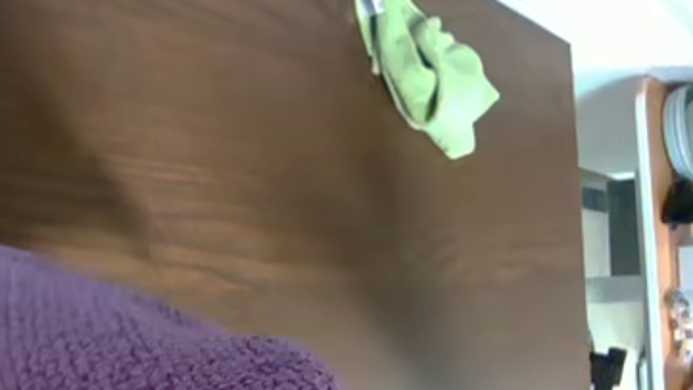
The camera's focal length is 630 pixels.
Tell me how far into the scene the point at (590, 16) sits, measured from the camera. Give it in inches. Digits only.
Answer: 37.5
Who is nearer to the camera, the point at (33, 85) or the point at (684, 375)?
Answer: point at (33, 85)
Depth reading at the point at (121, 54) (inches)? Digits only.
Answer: 16.3
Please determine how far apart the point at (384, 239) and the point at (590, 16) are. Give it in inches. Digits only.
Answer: 21.7
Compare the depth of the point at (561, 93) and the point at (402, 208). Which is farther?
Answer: point at (561, 93)
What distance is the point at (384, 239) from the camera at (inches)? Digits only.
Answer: 23.7
